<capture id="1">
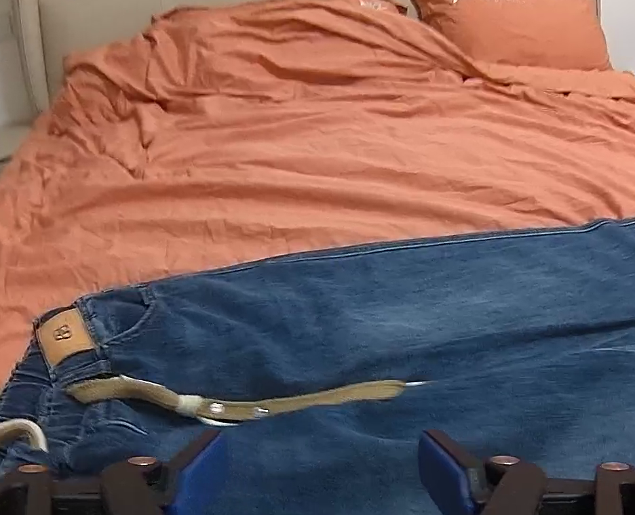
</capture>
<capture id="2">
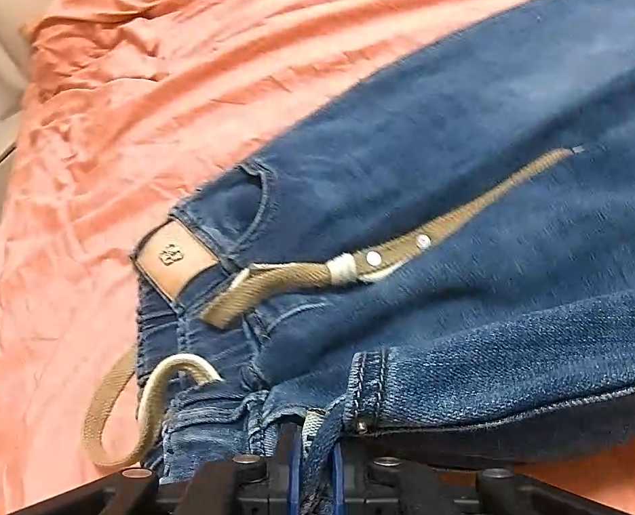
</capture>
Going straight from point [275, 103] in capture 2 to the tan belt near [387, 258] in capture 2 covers 24.5 cm.
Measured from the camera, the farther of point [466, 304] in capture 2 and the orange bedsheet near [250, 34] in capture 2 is the orange bedsheet near [250, 34] in capture 2.
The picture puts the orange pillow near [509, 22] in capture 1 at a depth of 125.2 cm.
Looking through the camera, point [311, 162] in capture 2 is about 35.9 cm away.
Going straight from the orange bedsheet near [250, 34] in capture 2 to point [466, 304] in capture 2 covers 44.9 cm.
